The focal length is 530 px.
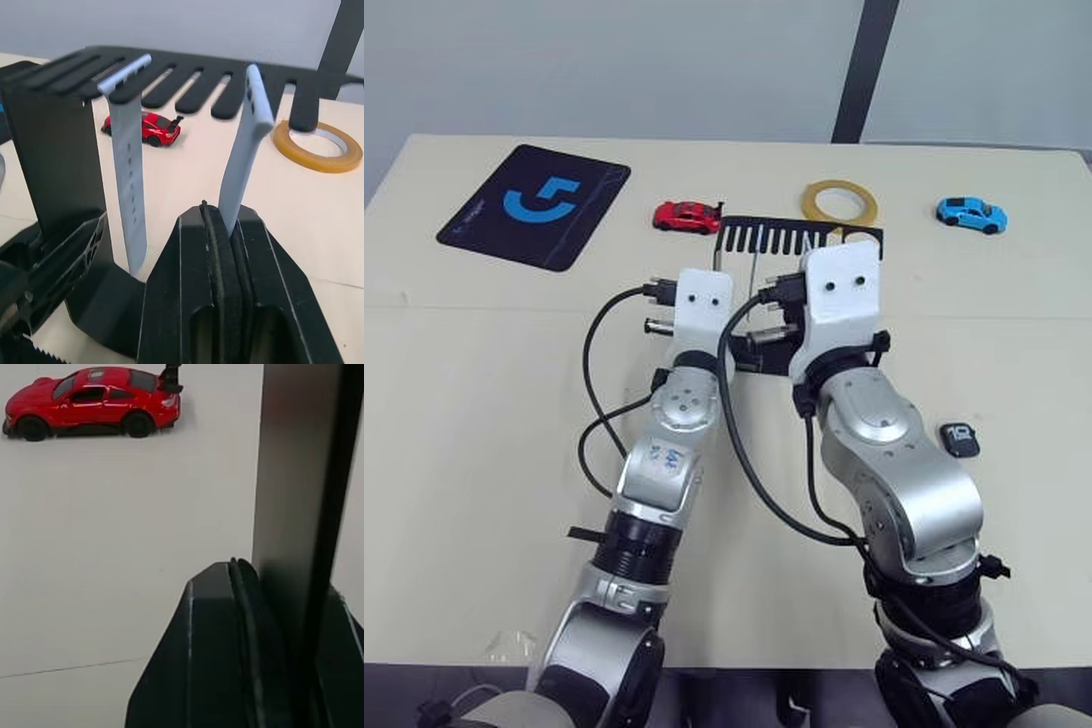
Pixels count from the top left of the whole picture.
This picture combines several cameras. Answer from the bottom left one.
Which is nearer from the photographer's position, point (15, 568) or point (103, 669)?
point (103, 669)

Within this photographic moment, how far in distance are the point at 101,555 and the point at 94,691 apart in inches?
2.64

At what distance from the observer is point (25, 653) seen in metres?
0.185

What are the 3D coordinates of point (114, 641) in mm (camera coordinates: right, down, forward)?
(-24, 34, 187)

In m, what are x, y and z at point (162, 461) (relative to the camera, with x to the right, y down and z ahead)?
(-0.011, -0.045, 0.282)

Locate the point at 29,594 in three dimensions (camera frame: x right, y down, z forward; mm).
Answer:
(-59, 19, 207)

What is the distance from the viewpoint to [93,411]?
0.985 ft

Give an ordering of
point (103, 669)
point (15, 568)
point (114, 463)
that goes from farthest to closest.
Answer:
point (114, 463) → point (15, 568) → point (103, 669)

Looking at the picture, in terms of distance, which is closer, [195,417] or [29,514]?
[29,514]

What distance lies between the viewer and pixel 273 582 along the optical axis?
0.249 ft

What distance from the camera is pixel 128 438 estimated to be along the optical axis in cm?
30.4

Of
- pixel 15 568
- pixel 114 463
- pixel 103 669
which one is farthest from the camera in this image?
pixel 114 463

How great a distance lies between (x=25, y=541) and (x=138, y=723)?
0.183 m

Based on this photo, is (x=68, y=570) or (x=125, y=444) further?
(x=125, y=444)

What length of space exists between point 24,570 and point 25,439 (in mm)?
117

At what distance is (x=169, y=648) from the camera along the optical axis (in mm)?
69

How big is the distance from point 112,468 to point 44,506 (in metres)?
0.044

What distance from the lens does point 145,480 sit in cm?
26.7

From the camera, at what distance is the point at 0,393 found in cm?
35.6

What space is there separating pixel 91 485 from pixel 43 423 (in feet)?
0.207

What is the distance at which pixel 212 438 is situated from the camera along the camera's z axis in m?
0.296

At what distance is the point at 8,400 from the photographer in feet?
1.034

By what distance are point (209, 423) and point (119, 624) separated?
6.26 inches
